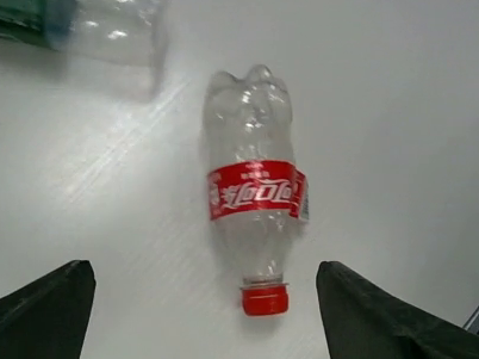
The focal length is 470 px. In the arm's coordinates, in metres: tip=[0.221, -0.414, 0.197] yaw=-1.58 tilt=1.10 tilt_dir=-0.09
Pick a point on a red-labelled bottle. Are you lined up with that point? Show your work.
Red-labelled bottle: pixel (252, 196)
Going straight down, the gripper lands at: (177, 295)
Gap right in the image ≈ 0.041 m
Gap up in the image ≈ 0.056 m
Image right, in the arm's axes = (cos(yaw), sin(yaw)) = (cos(-1.58), sin(-1.58)) = (-0.009, -1.000)
Image up, in the arm's axes = (-sin(yaw), cos(yaw)) = (1.000, -0.009)
Move = gap right × image right + gap up × image up = 0.041 × (-0.009, -1.000) + 0.056 × (1.000, -0.009) = (0.056, -0.042) m
Target = tip + move = (0.221, -0.414) + (0.056, -0.042) = (0.277, -0.456) m
Distance to move = √(0.056² + (-0.042)²) = 0.070 m
Lined up (within 0.02 m)? 0.070 ≥ 0.02, so no
